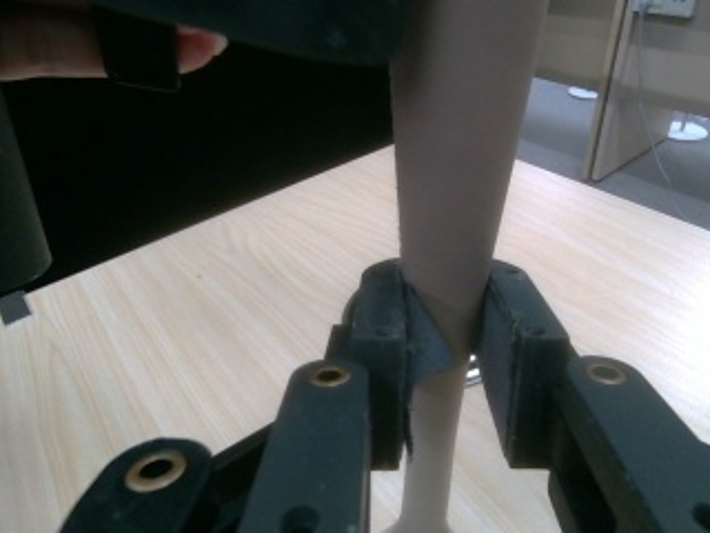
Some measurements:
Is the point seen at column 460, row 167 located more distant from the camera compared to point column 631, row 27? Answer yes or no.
no
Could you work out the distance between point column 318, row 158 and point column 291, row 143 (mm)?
~81 millimeters
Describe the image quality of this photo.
The image is slightly soft and grainy, with a bright patch on the right side of the table.
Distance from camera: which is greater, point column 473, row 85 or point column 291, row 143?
point column 291, row 143
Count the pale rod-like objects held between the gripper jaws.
One
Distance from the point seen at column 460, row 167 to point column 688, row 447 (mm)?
~43 millimeters
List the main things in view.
Gripper jaws, a pale rod-like object, a wooden tabletop, part of a hand
